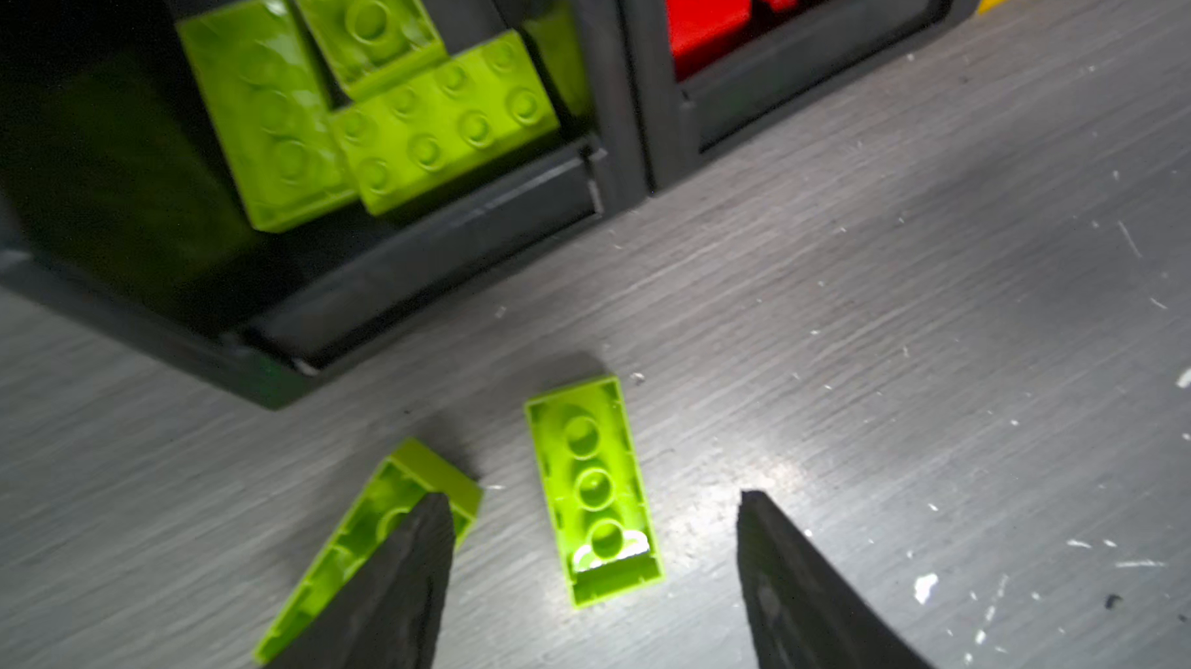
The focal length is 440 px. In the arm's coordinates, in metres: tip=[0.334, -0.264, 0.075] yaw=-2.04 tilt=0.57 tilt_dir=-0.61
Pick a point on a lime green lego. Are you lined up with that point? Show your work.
Lime green lego: at (589, 468)
Going straight down, the gripper lands at: (573, 452)
Offset right in the picture: about 0.006 m
Offset up in the picture: about -0.005 m
Picture right, in the arm's axes = (cos(yaw), sin(yaw)) = (cos(-2.04), sin(-2.04)) = (-0.452, -0.892)
Picture up, in the arm's axes = (-sin(yaw), cos(yaw)) = (0.892, -0.452)
Move = offset right * picture right + offset up * picture up = 0.006 * (-0.452, -0.892) + (-0.005) * (0.892, -0.452) = (-0.007, -0.003) m
Target = tip + move = (0.334, -0.264) + (-0.007, -0.003) = (0.327, -0.267) m
Distance to move = sqrt((-0.007)^2 + (-0.003)^2) = 0.008 m
Lined up (within 0.02 m)? 0.008 < 0.02, so yes
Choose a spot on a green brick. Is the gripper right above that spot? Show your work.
Green brick: at (244, 46)
Going straight down, the gripper lands at: (573, 452)
Offset right in the picture: about -0.103 m
Offset up in the picture: about 0.119 m
Picture right, in the arm's axes = (cos(yaw), sin(yaw)) = (cos(-2.04), sin(-2.04)) = (-0.452, -0.892)
Picture up, in the arm's axes = (-sin(yaw), cos(yaw)) = (0.892, -0.452)
Move = offset right * picture right + offset up * picture up = -0.103 * (-0.452, -0.892) + 0.119 * (0.892, -0.452) = (0.153, 0.038) m
Target = tip + move = (0.334, -0.264) + (0.153, 0.038) = (0.487, -0.226) m
Distance to move = sqrt(0.153^2 + 0.038^2) = 0.158 m
Lined up (within 0.02 m)? 0.158 >= 0.02, so no
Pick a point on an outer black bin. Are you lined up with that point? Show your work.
Outer black bin: at (92, 201)
Going straight down, the gripper lands at: (573, 452)
Offset right in the picture: about -0.108 m
Offset up in the picture: about 0.064 m
Picture right, in the arm's axes = (cos(yaw), sin(yaw)) = (cos(-2.04), sin(-2.04)) = (-0.452, -0.892)
Picture up, in the arm's axes = (-sin(yaw), cos(yaw)) = (0.892, -0.452)
Move = offset right * picture right + offset up * picture up = -0.108 * (-0.452, -0.892) + 0.064 * (0.892, -0.452) = (0.106, 0.067) m
Target = tip + move = (0.334, -0.264) + (0.106, 0.067) = (0.440, -0.197) m
Distance to move = sqrt(0.106^2 + 0.067^2) = 0.125 m
Lined up (within 0.02 m)? 0.125 >= 0.02, so no
